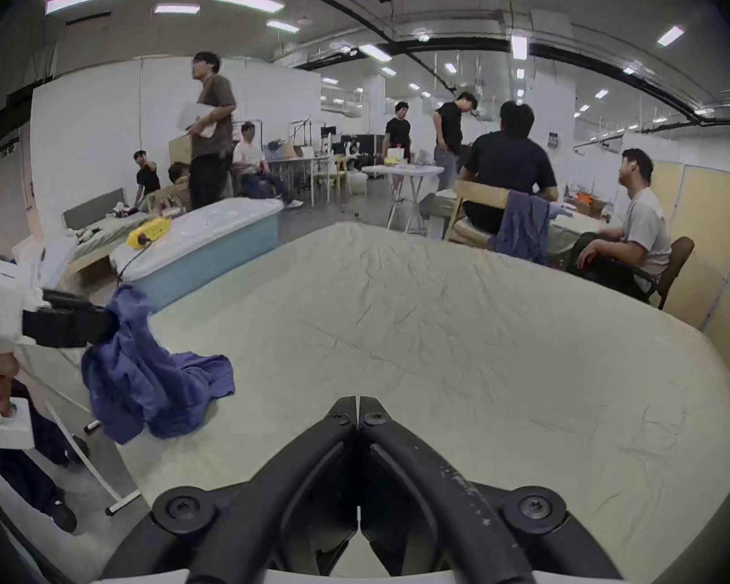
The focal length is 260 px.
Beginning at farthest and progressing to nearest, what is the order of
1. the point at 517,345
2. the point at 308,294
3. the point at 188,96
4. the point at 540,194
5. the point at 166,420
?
the point at 188,96 > the point at 540,194 > the point at 308,294 > the point at 517,345 > the point at 166,420

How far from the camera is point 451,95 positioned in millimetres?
5718

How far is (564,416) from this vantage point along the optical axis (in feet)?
1.078

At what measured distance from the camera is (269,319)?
0.571 m

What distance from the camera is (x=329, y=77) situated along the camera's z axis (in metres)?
5.791

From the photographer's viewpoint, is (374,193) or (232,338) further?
(374,193)

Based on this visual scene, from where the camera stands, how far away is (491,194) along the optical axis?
3.520 feet

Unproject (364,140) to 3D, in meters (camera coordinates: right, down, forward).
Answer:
(-0.005, -3.917, 5.856)

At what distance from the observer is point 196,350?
0.471m

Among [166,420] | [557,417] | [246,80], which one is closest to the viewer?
[166,420]

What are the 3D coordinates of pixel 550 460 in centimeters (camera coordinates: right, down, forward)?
(28.6, 26.0, 26.8)

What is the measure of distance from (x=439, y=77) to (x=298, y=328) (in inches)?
331.61

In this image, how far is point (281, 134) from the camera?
14.216ft

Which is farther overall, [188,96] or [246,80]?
[246,80]

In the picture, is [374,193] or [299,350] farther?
[374,193]

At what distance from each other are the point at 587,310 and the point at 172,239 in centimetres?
130.3

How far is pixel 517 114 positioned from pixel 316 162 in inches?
128.23

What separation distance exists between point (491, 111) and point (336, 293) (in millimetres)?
7688

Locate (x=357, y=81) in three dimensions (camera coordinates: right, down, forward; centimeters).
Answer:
(-19.8, -617.6, 583.0)

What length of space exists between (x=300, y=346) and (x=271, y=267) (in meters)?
0.387

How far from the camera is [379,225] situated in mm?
2912

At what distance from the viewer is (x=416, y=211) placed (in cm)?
205.3

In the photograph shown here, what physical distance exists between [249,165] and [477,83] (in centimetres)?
660.2
